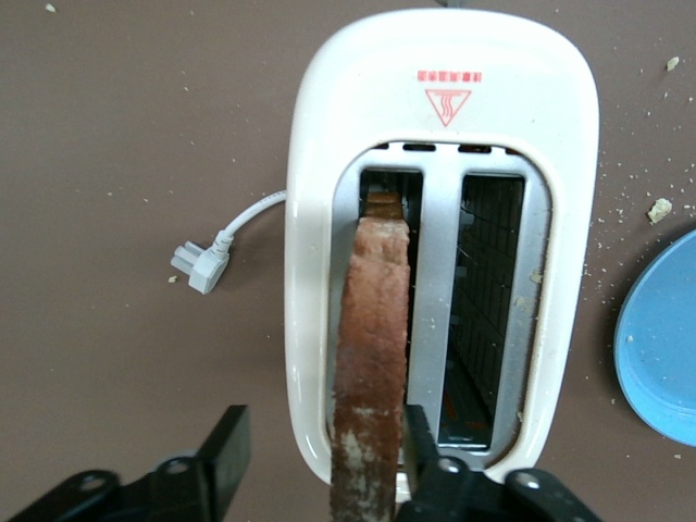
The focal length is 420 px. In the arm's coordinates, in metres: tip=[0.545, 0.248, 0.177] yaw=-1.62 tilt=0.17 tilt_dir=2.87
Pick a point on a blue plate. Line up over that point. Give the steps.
Blue plate: pixel (656, 331)
Where the gripper would land: (330, 391)
Gap right in the image ~ 0.252 m
Gap up in the image ~ -0.043 m (as if seen from straight overhead; perspective puts the point's pixel above the landing spot)
Image right, in the arm's axes = (cos(yaw), sin(yaw)) = (cos(-1.62), sin(-1.62)) = (-0.049, -0.999)
Image up, in the arm's axes = (-sin(yaw), cos(yaw)) = (0.999, -0.049)
Move = gap right * image right + gap up * image up = 0.252 * (-0.049, -0.999) + (-0.043) * (0.999, -0.049) = (-0.055, -0.250) m
Goal = tip + move = (0.545, 0.248) + (-0.055, -0.250) = (0.490, -0.002) m
Length of the move = sqrt((-0.055)**2 + (-0.250)**2) = 0.256 m
Already lined up (within 0.02 m)? 0.256 >= 0.02, so no
